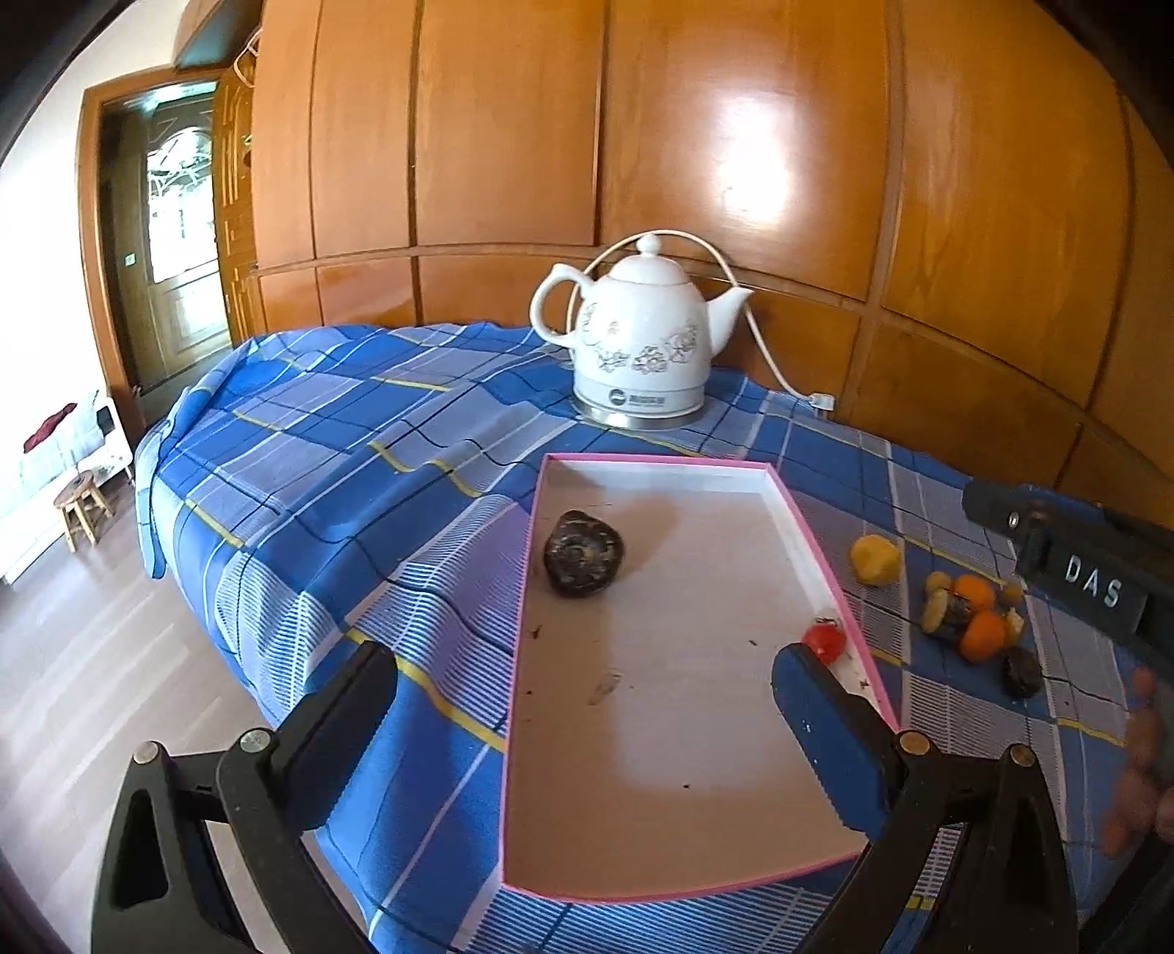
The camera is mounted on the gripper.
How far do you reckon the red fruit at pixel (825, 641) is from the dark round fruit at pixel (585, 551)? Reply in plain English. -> Approximately 15.2 centimetres.
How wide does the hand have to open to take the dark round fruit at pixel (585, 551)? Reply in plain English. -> Roughly 4.6 centimetres.
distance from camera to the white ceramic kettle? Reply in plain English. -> The depth is 40.7 centimetres.
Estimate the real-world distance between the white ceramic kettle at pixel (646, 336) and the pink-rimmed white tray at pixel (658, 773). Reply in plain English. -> Looks like 36.7 centimetres.
